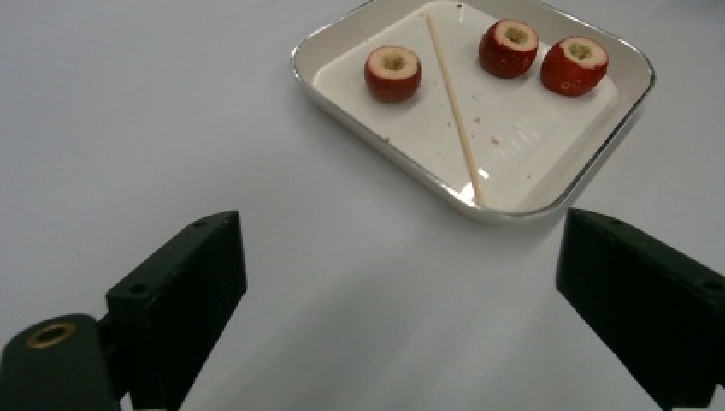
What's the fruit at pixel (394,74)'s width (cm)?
2.8 cm
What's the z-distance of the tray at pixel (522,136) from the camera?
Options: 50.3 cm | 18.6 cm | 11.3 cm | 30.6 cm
18.6 cm
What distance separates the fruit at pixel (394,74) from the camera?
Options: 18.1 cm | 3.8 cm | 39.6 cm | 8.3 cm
18.1 cm
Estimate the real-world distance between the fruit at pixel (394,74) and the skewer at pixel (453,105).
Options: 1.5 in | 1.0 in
1.5 in
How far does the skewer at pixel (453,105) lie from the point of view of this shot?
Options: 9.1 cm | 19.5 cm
19.5 cm
